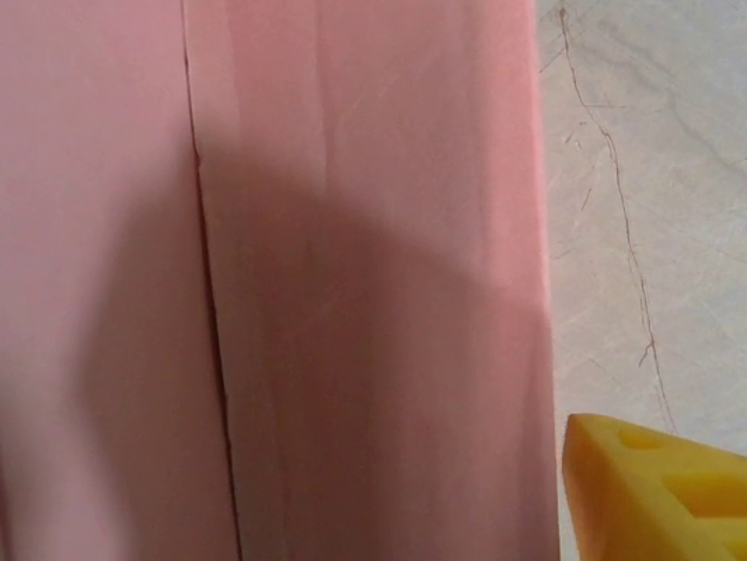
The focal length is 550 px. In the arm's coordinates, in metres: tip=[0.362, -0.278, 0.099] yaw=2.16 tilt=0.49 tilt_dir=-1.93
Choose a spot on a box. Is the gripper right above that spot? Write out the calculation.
Box: pixel (338, 208)
Where the gripper would land: (418, 445)
Offset right in the image ≈ -0.001 m
Offset up in the image ≈ 0.040 m
Image right, in the arm's axes = (cos(yaw), sin(yaw)) = (cos(2.16), sin(2.16)) = (-0.556, 0.831)
Image up, in the arm's axes = (-sin(yaw), cos(yaw)) = (-0.831, -0.556)
Move = offset right × image right + offset up × image up = -0.001 × (-0.556, 0.831) + 0.040 × (-0.831, -0.556) = (-0.033, -0.023) m
Goal = tip + move = (0.362, -0.278) + (-0.033, -0.023) = (0.329, -0.301) m
Distance to move = √((-0.033)² + (-0.023)²) = 0.040 m
Lined up (within 0.02 m)? 0.040 ≥ 0.02, so no
